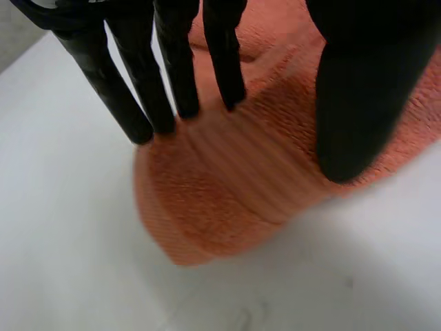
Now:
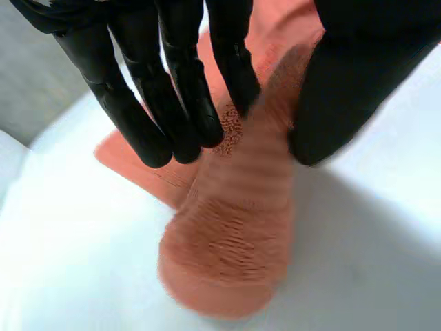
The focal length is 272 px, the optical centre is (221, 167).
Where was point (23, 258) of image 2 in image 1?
out of view
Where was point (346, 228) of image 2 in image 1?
[330, 236]
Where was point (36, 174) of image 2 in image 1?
out of view
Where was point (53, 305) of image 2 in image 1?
out of view
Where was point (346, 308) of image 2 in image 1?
[345, 316]
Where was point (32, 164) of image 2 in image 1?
out of view
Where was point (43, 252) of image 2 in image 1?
out of view
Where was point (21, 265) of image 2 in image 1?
out of view
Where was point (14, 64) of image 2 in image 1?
out of view
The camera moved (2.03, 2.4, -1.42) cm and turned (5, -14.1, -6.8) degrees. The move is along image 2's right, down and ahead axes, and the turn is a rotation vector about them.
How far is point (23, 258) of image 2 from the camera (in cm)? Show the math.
Match in image 1: out of view, so can't triangulate
Estimated depth ≈ 27.0 cm
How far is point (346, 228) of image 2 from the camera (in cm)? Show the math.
Match in image 1: (330, 236)
Lens distortion: small
Without the rotation = (330, 236) rotated by (-5, 14.1, 6.8) degrees = (410, 293)
Disparity in y = 293 - 228 = 65 px
Pixels from centre = 293 - 167 = 126 px
Depth = (focal length × move down - pixels from centre × move ahead) / disparity = (272 × 2.4 - 126 × (-1.42)) / 65 = (652.8 - (-178.92)) / 65 = 831.72 / 65 = 12.8 cm
